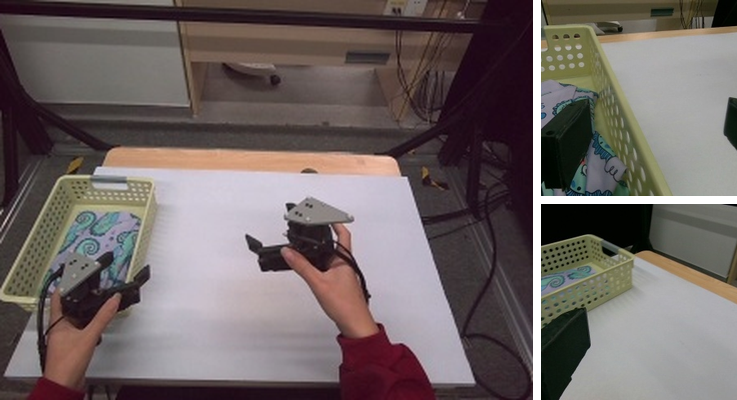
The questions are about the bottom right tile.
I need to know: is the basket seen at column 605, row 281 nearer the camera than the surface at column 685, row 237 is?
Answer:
Yes.
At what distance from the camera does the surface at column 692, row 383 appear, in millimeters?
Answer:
About 254 millimeters.
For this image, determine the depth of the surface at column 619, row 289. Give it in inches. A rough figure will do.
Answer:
About 16 inches.
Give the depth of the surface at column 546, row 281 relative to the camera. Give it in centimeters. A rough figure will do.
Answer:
About 42 centimeters.
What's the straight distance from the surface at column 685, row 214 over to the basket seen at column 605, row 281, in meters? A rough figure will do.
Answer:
About 1.33 meters.
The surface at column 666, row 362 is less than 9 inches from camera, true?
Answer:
No.
